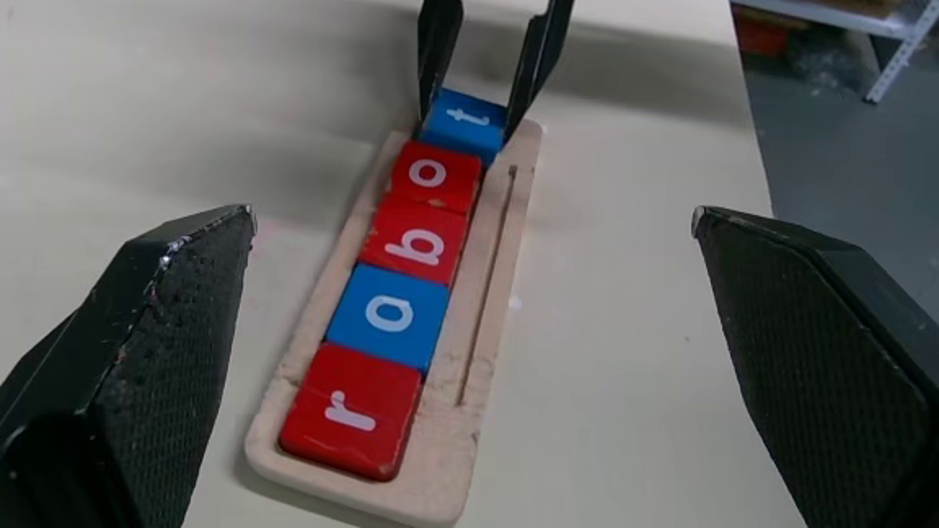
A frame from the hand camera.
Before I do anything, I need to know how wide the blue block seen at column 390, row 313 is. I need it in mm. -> 33 millimeters
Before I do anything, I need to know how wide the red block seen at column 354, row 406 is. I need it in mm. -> 33 millimeters
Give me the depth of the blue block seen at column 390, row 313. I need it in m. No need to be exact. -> 0.21 meters
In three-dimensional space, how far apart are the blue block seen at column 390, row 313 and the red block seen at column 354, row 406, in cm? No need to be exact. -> 3 centimeters
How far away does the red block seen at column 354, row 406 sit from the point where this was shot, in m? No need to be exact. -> 0.18 meters
